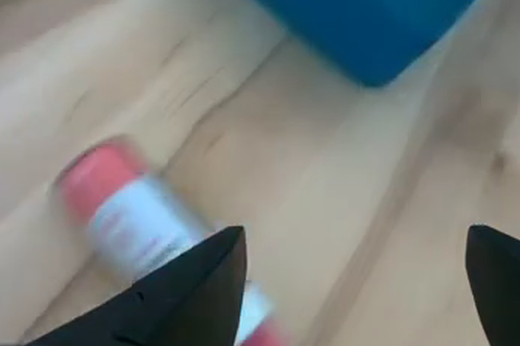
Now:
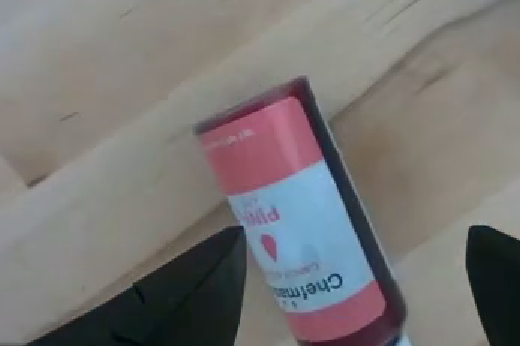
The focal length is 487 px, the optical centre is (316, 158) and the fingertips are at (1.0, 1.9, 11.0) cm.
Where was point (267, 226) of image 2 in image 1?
[115, 228]
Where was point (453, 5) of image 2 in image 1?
[210, 98]
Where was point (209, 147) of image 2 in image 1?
[65, 190]
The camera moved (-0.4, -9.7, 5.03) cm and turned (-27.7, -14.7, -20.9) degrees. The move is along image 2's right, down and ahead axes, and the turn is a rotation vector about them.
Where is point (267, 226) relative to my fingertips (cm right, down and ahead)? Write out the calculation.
In image 1: (115, 228)
Lens distortion: small
With the camera's turn undone = (115, 228) rotated by (27.7, 14.7, 20.9) degrees = (272, -64)
Shift in y = -64 - 226 = -290 px
Pixels from centre = -64 - 158 = -222 px
Depth = (focal length * move down - pixels from centre * move ahead) / shift = (487 * (-9.7) - (-222) * 5.03) / (-290) = (-4723.9 - (-1116.66)) / (-290) = -3607.24 / (-290) = 12.4 cm
Right of the camera = (x - centre x) * depth / focal length = (267 - 316) * 12.4 / 487 = -1.2 cm
Down from the camera = (y - centre y) * depth / focal length = (226 - 158) * 12.4 / 487 = 1.7 cm
Offset = (right, down, depth) - fingertips = (-1.2, 1.7, 12.4) - (1.0, 1.9, 11.0) = (-2.2, -0.2, 1.4) cm
Would closing now pinch that exact spot? maybe
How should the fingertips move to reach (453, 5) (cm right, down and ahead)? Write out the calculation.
In image 1: (210, 98)
Lens distortion: small
With the camera's turn undone = (210, 98) rotated by (27.7, 14.7, 20.9) degrees = (411, -190)
Shift in y = -190 - 5 = -195 px
Pixels from centre = -190 - 158 = -348 px
Depth = (focal length * move down - pixels from centre * move ahead) / shift = (487 * (-9.7) - (-348) * 5.03) / (-195) = (-4723.9 - (-1750.44)) / (-195) = -2973.46 / (-195) = 15.2 cm
Right of the camera = (x - centre x) * depth / focal length = (453 - 316) * 15.2 / 487 = 4.3 cm
Down from the camera = (y - centre y) * depth / focal length = (5 - 158) * 15.2 / 487 = -4.8 cm
Offset = (right, down, depth) - fingertips = (4.3, -4.8, 15.2) - (1.0, 1.9, 11.0) = (3.3, -6.7, 4.2) cm
Would closing now pinch that exact spot? no
